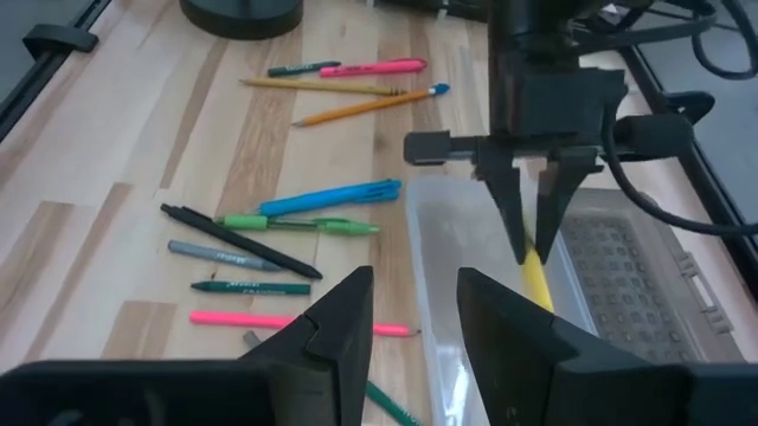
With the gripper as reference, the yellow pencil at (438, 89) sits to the right.
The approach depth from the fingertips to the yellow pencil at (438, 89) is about 0.398 m.
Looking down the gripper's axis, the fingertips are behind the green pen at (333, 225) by 0.214 m.
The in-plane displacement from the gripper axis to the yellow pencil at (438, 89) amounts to 0.061 m to the right and 0.036 m up.
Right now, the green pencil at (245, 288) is 0.220 m from the gripper tips.
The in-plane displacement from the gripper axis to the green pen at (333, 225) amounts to 0.051 m to the left and 0.069 m down.
